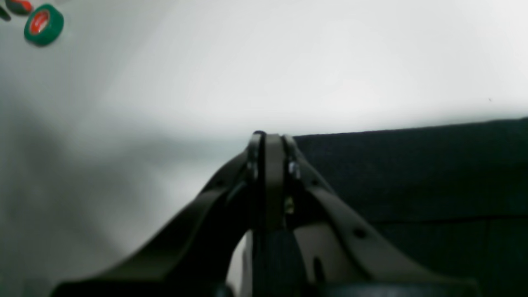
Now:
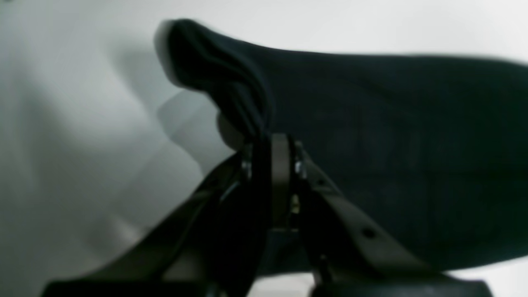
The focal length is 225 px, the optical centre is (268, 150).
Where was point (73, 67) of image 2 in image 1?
[121, 106]
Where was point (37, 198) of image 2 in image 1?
[109, 209]
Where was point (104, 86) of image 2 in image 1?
[146, 117]
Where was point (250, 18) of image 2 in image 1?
[250, 47]
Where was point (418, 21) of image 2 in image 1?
[385, 28]
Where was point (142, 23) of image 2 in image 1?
[167, 64]
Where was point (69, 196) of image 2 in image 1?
[133, 204]
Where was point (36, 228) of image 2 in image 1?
[111, 232]
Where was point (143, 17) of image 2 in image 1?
[167, 59]
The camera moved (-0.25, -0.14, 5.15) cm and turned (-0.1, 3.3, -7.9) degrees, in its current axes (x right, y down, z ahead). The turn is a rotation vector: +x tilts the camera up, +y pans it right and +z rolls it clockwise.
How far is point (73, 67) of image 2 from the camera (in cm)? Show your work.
In image 1: (121, 106)
Lens distortion: small
Corrected for the turn = (121, 106) rotated by (0.1, -3.3, 7.9) degrees = (110, 82)
Parallax in x = 110 - 73 = 37 px
Pixels from centre = 110 - 268 = -158 px
Depth = (focal length · move right - pixels from centre · move ahead) / parallax = (225 · (-0.25) - (-158) · 5.15) / 37 = (-56.25 - (-813.7)) / 37 = 757.45 / 37 = 20.5 cm
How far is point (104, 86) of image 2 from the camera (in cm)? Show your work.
In image 1: (146, 117)
Lens distortion: small
Corrected for the turn = (146, 117) rotated by (0.1, -3.3, 7.9) degrees = (135, 98)
Parallax in x = 135 - 104 = 31 px
Pixels from centre = 135 - 268 = -133 px
Depth = (focal length · move right - pixels from centre · move ahead) / parallax = (225 · (-0.25) - (-133) · 5.15) / 31 = (-56.25 - (-684.95)) / 31 = 628.7 / 31 = 20.3 cm
